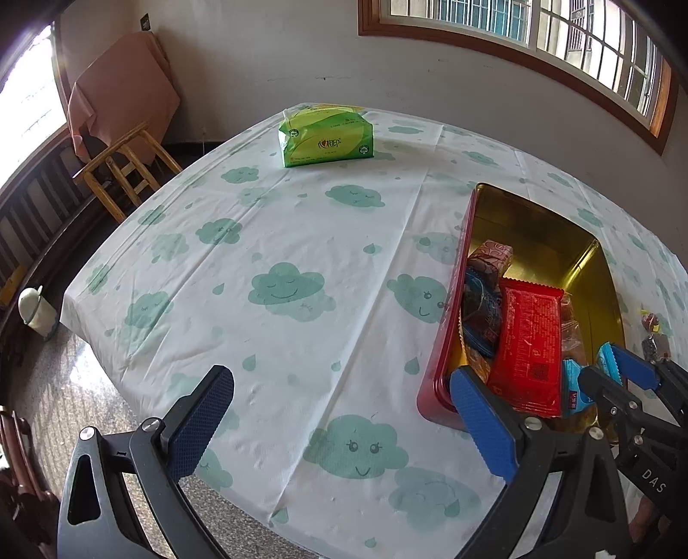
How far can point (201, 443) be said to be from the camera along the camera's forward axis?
72 millimetres

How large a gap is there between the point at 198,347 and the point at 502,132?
1290 mm

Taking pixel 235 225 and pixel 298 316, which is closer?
pixel 298 316

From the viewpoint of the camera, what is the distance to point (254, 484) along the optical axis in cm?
13.6

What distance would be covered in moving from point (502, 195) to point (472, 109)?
3.264 ft

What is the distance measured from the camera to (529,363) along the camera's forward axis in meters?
0.14

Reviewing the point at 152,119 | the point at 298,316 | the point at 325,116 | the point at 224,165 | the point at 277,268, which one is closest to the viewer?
the point at 298,316

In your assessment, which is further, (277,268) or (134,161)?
(134,161)

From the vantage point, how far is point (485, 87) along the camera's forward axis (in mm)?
737

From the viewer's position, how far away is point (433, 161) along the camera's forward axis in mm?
358

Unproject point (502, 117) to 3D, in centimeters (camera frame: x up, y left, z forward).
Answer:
(75.2, -68.6, 79.8)

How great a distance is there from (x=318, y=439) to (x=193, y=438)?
0.351 feet

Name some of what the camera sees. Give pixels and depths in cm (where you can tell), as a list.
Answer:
- long red packet [531, 344]: 14.8 cm
- green tissue pack [325, 140]: 32.6 cm
- wooden chair [125, 168]

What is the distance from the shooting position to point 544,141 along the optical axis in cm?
76.2

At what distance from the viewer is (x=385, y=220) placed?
10.87 inches

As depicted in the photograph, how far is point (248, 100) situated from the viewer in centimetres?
124.3

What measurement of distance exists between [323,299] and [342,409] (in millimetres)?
92

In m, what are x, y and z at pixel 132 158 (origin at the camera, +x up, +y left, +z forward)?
(0.524, 0.822, 0.695)
